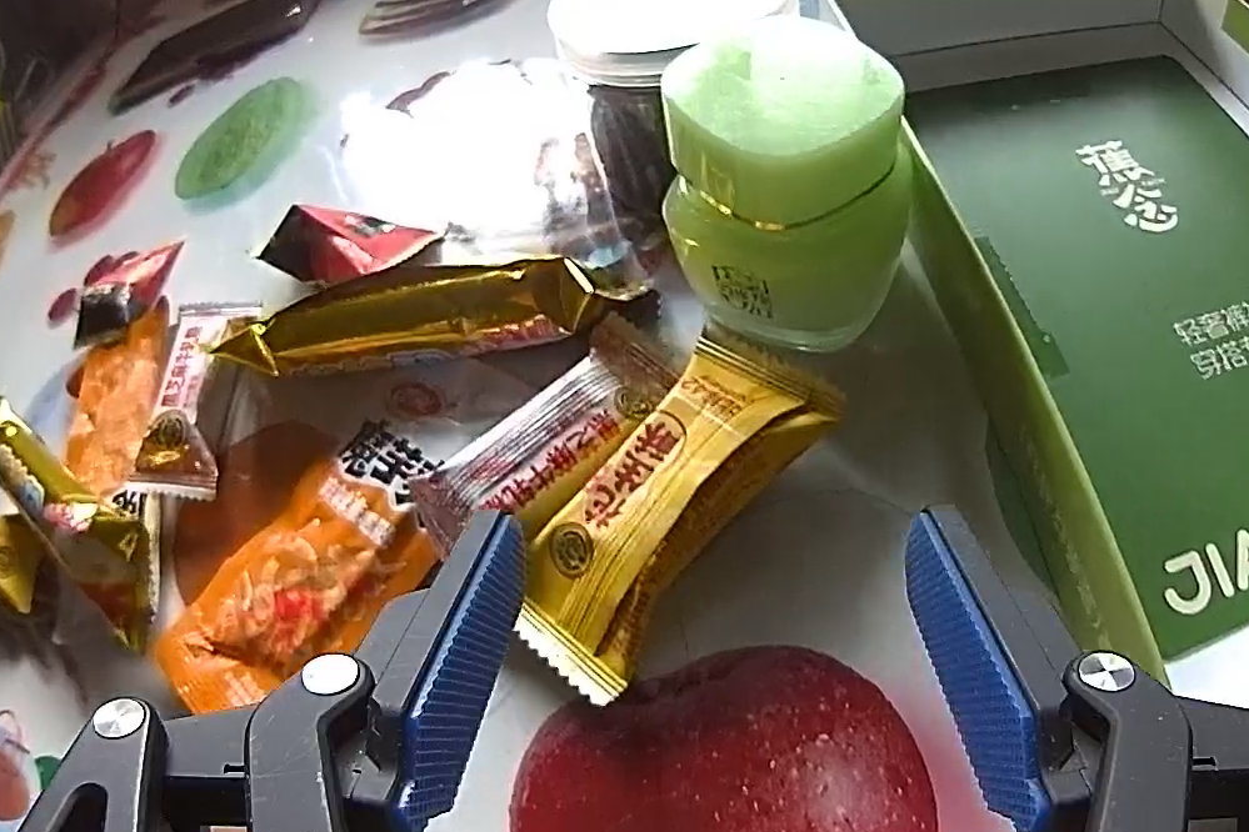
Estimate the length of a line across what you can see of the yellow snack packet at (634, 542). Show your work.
Physical size ~ 8.0 cm
Endpoints: (544, 658), (777, 362)
Apparent size = sqrt((777 - 544)**2 + (658 - 362)**2) = 377 px
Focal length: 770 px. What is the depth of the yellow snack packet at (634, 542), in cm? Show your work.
Distance from the camera = focal length * physical size / apparent size = 770 * 8.0 / 377 = 16.3 cm
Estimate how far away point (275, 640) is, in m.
0.151
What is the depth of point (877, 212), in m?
0.164
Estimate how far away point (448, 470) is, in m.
0.160
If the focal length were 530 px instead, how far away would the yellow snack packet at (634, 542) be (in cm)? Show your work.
Distance from the camera = focal length * physical size / apparent size = 530 * 8.0 / 377 = 11.2 cm
